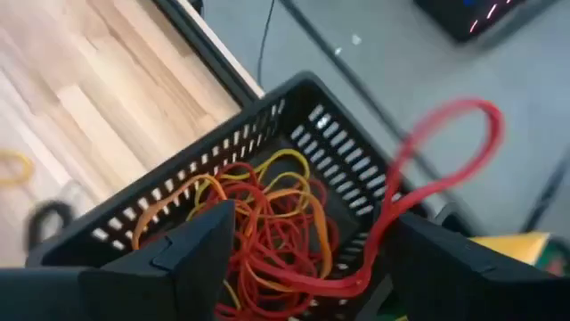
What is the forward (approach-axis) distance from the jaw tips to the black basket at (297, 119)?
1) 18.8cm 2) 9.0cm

2

